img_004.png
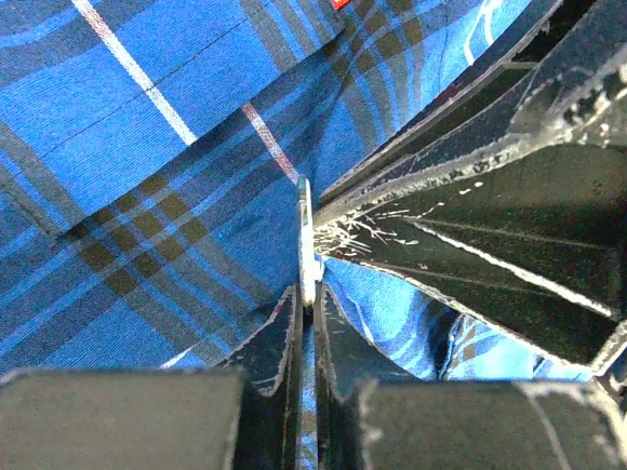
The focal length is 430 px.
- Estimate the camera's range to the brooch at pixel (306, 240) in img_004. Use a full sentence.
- The brooch at pixel (306, 240) in img_004 appears at a camera distance of 4.7 in.
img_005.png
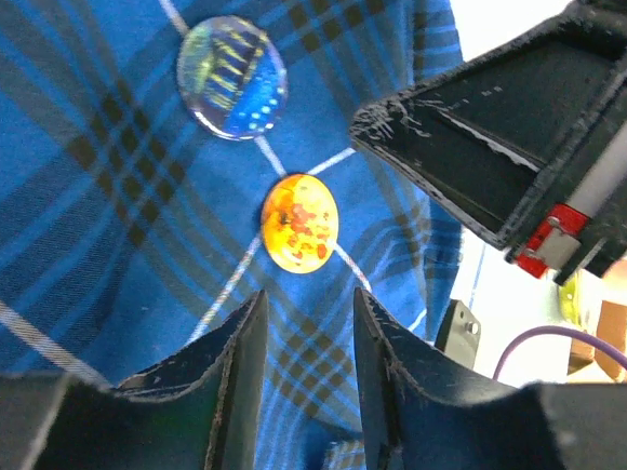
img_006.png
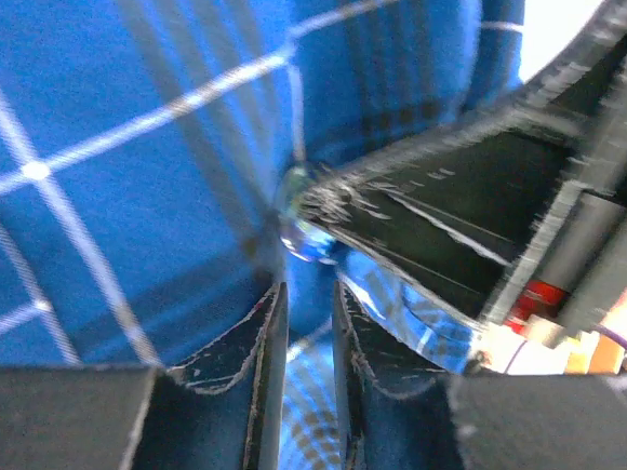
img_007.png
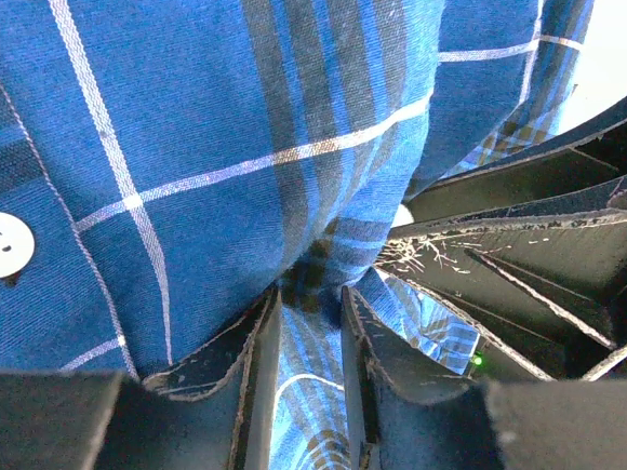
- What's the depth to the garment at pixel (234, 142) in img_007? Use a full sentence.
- Seen from the camera, the garment at pixel (234, 142) in img_007 lies at a depth of 3.8 in.
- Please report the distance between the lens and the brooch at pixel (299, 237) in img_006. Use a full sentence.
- Judging by eye, the brooch at pixel (299, 237) in img_006 is 6.0 in from the camera.
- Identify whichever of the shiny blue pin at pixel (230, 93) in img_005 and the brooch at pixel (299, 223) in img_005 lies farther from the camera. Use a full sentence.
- Between the shiny blue pin at pixel (230, 93) in img_005 and the brooch at pixel (299, 223) in img_005, the one lying at greater depth is the brooch.
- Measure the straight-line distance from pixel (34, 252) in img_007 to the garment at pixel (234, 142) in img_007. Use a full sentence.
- The Euclidean distance from pixel (34, 252) in img_007 to the garment at pixel (234, 142) in img_007 measures 1.8 in.
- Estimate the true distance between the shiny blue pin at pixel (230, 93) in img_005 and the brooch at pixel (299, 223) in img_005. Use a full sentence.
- The segment joining the shiny blue pin at pixel (230, 93) in img_005 and the brooch at pixel (299, 223) in img_005 has a length of 2.4 in.
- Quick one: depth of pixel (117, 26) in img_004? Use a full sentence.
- Relative to the camera, pixel (117, 26) in img_004 sits at a depth of 4.4 in.
